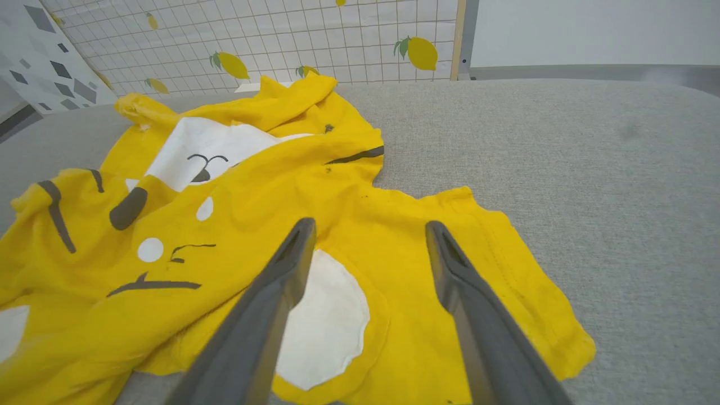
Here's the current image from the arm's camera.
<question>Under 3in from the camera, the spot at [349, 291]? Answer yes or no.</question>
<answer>No.</answer>
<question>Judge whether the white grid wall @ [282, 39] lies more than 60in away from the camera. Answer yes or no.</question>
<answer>No.</answer>
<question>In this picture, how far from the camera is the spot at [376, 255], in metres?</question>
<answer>0.165m.</answer>
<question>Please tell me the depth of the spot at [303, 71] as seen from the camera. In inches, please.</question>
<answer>33.2in.</answer>
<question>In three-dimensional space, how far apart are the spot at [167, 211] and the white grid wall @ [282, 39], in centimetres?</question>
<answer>75.2cm.</answer>
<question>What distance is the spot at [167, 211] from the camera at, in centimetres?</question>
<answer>19.7cm.</answer>
